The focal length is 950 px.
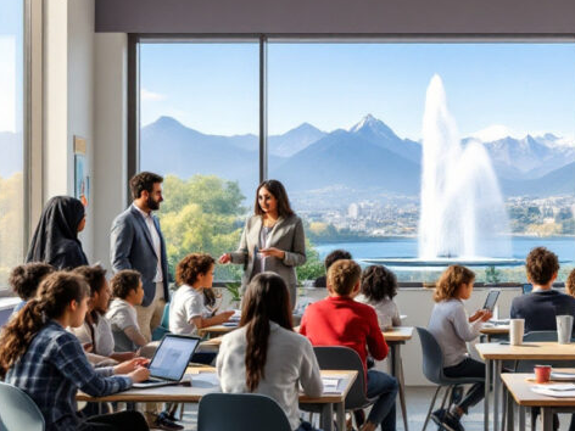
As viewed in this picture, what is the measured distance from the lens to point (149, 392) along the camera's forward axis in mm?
3824

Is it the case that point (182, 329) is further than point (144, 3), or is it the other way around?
point (144, 3)

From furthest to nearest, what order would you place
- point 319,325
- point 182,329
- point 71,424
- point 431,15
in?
point 431,15
point 182,329
point 319,325
point 71,424

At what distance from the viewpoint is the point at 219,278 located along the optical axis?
806 cm

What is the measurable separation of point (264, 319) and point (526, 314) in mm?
2431

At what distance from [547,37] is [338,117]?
1.87m

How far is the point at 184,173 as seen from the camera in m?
8.06

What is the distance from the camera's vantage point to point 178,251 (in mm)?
7983

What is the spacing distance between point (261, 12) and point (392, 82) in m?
1.24

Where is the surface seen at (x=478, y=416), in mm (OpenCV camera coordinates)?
(1342, 1425, 6614)

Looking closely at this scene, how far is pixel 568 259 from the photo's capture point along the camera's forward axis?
7.80 m

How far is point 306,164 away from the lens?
8096 millimetres

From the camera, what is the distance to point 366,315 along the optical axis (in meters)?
4.82

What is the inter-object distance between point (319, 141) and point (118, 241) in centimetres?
232

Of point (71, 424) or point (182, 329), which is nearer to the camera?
point (71, 424)

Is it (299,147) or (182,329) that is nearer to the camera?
(182,329)

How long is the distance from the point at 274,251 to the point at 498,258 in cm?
250

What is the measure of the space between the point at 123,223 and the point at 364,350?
2219 millimetres

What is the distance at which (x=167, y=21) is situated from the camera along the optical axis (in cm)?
776

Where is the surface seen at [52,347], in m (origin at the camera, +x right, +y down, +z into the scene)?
(-0.85, 0.48, 3.60)

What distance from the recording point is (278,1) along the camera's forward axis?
7646mm

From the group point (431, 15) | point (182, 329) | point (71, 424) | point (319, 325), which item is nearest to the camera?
point (71, 424)

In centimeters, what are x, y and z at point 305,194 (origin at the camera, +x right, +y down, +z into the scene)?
(15, -18, 815)
